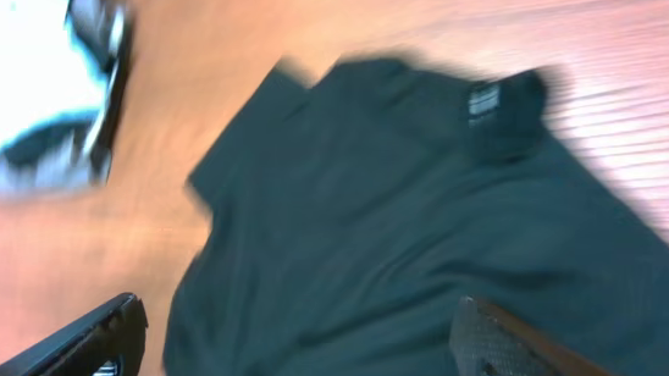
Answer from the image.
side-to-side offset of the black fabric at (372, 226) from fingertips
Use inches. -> right: 3 in
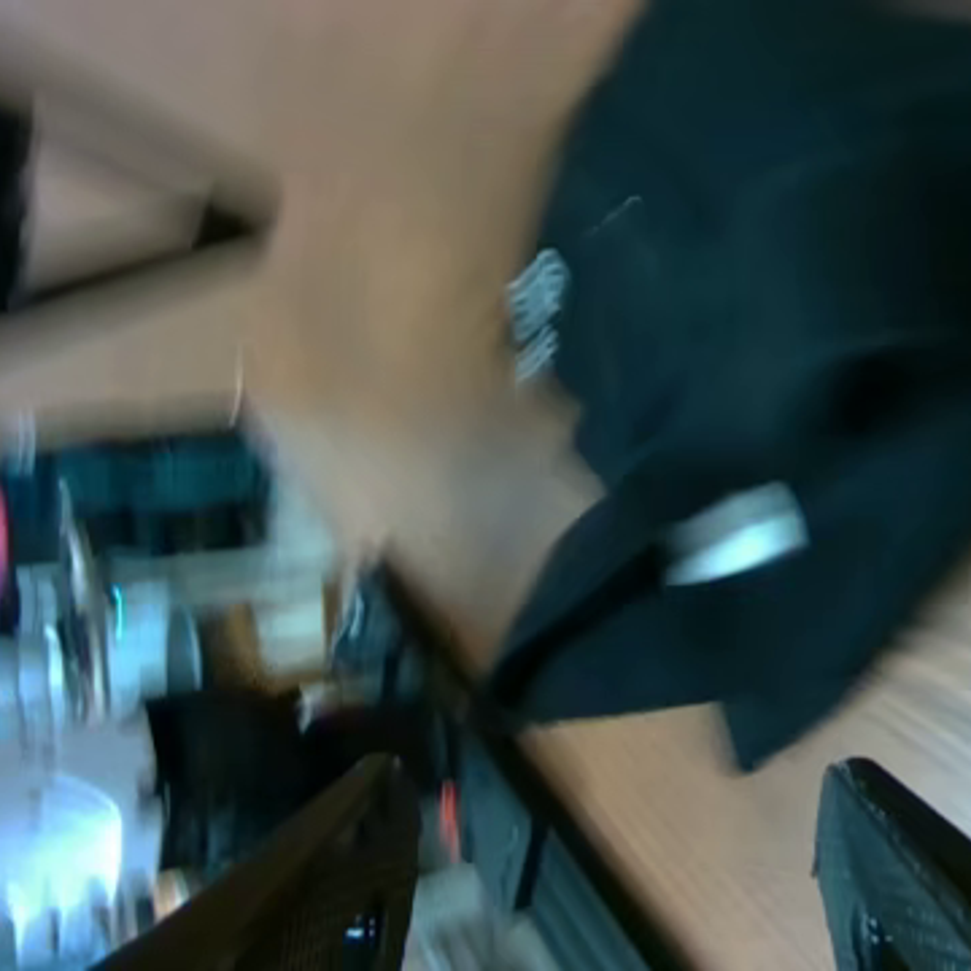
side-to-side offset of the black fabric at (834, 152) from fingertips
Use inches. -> right: 2 in
